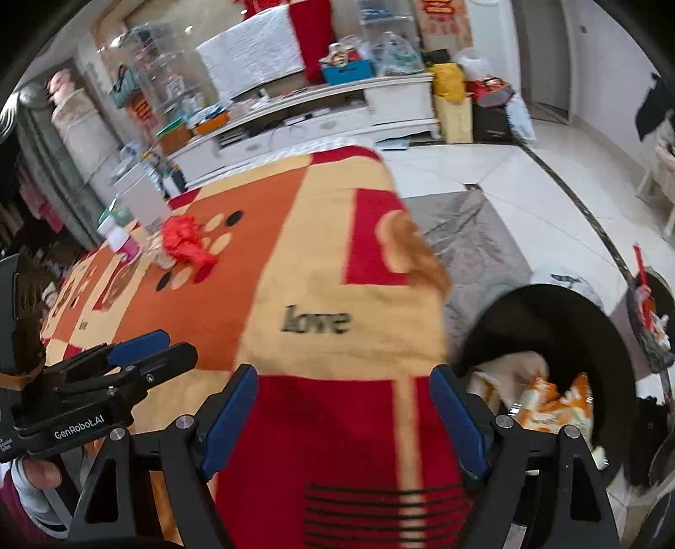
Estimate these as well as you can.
Find the blanket-covered desk. Give the pixel, then the depth in m. Not visible? Then just say "absent".
column 295, row 270, 0.243 m
Which is farther away in this picture, pixel column 245, row 299 or pixel column 365, row 505?
Pixel column 245, row 299.
